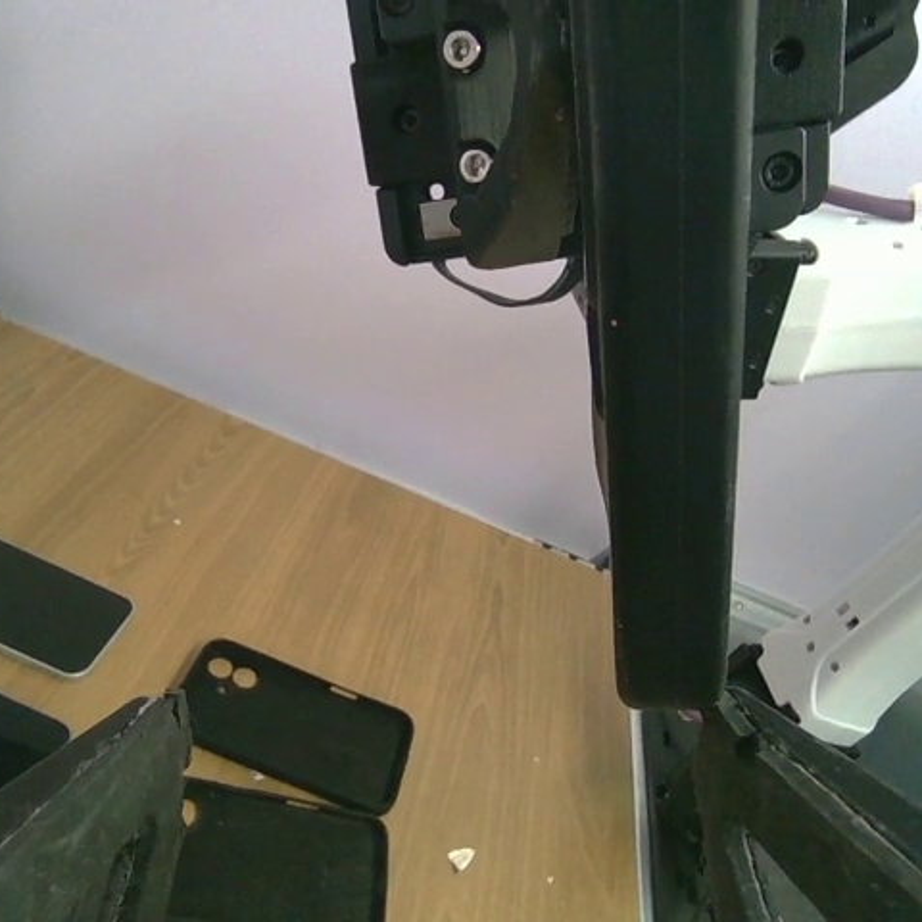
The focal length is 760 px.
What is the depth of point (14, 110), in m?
0.656
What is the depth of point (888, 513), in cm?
72.8
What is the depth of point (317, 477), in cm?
69.6
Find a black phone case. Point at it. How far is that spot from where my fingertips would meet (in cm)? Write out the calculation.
Where the fingertips would meet: pixel (435, 739), depth ≈ 9.5 cm
Black phone case: pixel (298, 728), depth ≈ 48.1 cm
Forward = object depth − fingertip depth = 48.1 − 9.5 = 38.6 cm
Right of the fingertips ≈ -8.4 cm
Down from the fingertips ≈ 13.2 cm
Total distance = √(forward² + right² + down²) = √(38.6² + (-8.4)² + 13.2²) = 41.7 cm
